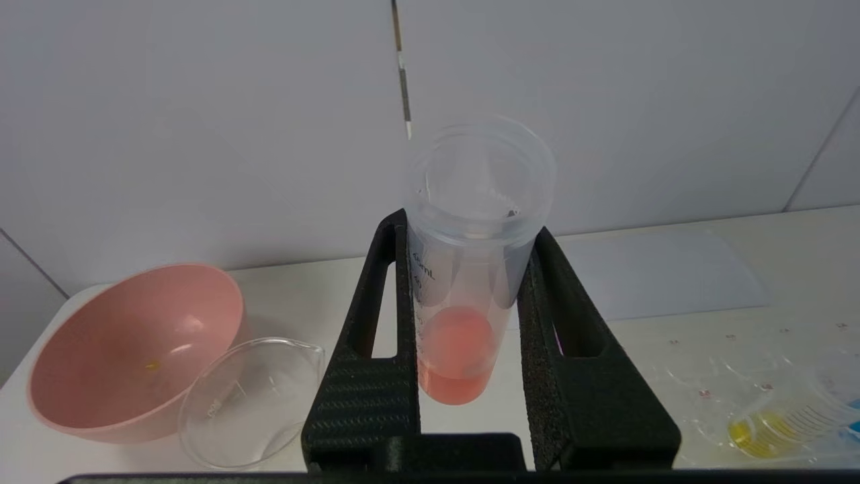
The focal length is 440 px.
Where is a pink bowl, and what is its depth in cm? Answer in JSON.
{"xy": [127, 350], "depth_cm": 37.4}
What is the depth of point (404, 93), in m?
0.359
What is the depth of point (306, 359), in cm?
38.5
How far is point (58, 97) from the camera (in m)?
0.337
